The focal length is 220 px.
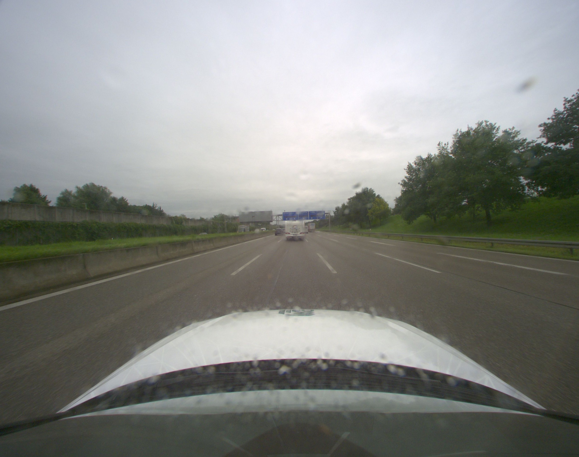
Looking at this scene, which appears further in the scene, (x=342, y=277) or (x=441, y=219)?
(x=441, y=219)

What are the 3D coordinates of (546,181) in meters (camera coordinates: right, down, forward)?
(23.27, -4.12, 19.93)

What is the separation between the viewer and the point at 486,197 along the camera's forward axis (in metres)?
27.8

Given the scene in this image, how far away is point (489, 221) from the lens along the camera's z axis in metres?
27.8

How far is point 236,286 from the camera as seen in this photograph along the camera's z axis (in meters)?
5.77

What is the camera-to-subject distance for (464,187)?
1164 inches

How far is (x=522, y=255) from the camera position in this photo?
36.6 ft

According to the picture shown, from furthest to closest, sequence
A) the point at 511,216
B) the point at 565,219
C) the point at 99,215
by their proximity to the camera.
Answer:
the point at 99,215 > the point at 511,216 > the point at 565,219

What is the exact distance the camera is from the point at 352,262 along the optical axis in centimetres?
963

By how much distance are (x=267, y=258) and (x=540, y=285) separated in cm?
944

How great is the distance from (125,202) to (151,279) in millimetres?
79411

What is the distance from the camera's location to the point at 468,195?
26872mm

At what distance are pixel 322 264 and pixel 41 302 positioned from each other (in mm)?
8129

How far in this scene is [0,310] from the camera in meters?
4.22

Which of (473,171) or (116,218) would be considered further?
(116,218)

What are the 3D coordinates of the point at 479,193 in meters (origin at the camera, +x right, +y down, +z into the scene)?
(20.70, -3.71, 24.11)

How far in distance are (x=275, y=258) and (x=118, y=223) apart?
46476mm

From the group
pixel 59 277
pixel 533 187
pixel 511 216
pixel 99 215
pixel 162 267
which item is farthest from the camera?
pixel 99 215

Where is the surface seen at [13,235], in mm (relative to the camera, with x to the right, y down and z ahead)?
(-35177, 1013, 27226)

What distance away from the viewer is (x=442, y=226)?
3676cm

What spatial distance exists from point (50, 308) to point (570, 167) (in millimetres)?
32405

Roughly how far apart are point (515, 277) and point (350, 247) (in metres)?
11.1
